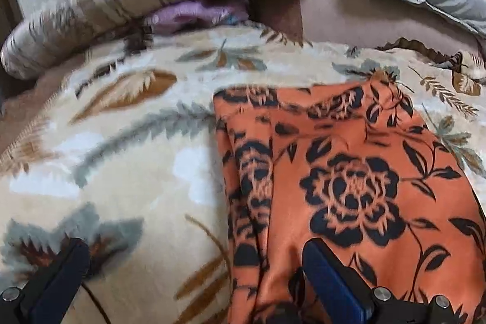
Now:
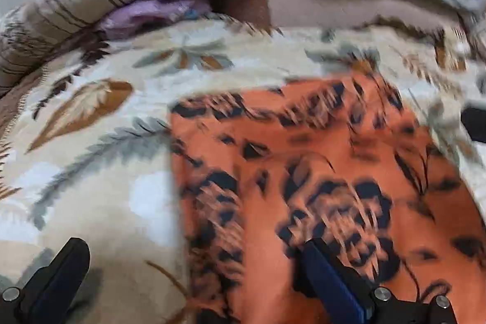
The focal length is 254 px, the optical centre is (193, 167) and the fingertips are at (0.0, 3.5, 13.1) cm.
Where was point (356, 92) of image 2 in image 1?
[373, 96]
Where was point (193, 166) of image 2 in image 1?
[235, 137]
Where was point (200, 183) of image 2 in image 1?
[243, 148]
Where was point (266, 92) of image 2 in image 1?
[297, 90]
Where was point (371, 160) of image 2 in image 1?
[383, 144]
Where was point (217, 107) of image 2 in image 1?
[255, 98]
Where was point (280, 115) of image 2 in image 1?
[307, 110]
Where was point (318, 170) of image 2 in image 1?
[339, 147]
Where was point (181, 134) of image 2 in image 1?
[224, 115]
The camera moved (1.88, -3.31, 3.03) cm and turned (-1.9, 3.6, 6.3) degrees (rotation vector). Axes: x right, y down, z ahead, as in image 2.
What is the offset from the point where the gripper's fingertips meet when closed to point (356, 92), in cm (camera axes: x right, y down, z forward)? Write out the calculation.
In image 1: (373, 96)
Lens distortion: too large to triangulate
Depth by eye ≈ 18.5 cm
Right of the camera ≈ 14.6 cm
Down from the camera ≈ -6.6 cm
Offset = (right, down, depth) − fingertips = (14.6, -6.6, 18.5) − (0.0, 3.5, 13.1) = (14.6, -10.1, 5.4) cm
If I closed now, would that point be between the fingertips? no
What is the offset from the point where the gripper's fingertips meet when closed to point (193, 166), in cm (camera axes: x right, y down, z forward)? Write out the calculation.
In image 1: (235, 137)
Lens distortion: small
Without the rotation = (235, 137) rotated by (1.9, -3.6, -6.3) degrees = (215, 125)
Parallax in y = 125 − 166 = -41 px
Pixels from centre = 125 − 167 = -42 px
Depth = (focal length × move down − pixels from centre × move ahead) / parallax = (254 × (-3.31) − (-42) × 3.03) / (-41) = (-840.74 − (-127.26)) / (-41) = -713.48 / (-41) = 17.4 cm
Right of the camera = (x − centre x) × depth / focal length = (193 − 193) × 17.4 / 254 = 0.0 cm
Down from the camera = (y − centre y) × depth / focal length = (166 − 167) × 17.4 / 254 = -0.1 cm
Offset = (right, down, depth) − fingertips = (0.0, -0.1, 17.4) − (0.0, 3.5, 13.1) = (0.0, -3.6, 4.3) cm
If I closed now, would that point be between the fingertips? no
